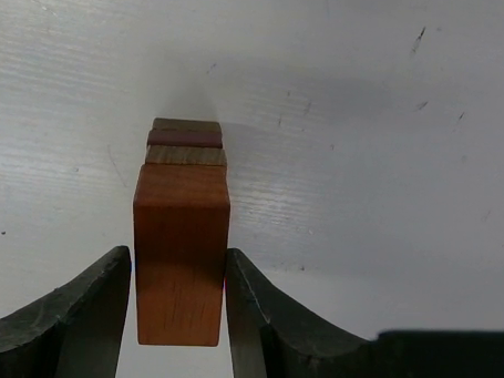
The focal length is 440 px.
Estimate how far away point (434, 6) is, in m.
0.175
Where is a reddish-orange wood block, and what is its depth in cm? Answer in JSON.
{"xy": [181, 202], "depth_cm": 13.2}
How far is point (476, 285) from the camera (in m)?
0.244
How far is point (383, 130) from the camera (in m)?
0.199
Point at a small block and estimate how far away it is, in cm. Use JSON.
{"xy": [158, 154], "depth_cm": 16.2}
